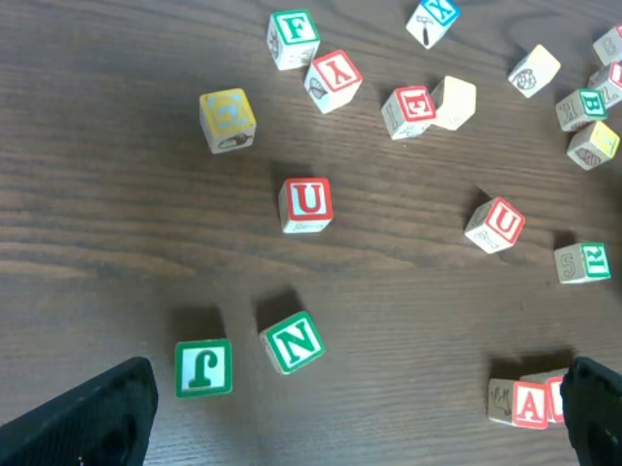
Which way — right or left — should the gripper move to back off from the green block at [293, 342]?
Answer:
Right
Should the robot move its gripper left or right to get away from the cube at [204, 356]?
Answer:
Right
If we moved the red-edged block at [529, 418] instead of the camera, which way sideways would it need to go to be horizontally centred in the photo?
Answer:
Left
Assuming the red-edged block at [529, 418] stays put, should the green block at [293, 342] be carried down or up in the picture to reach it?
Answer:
Down
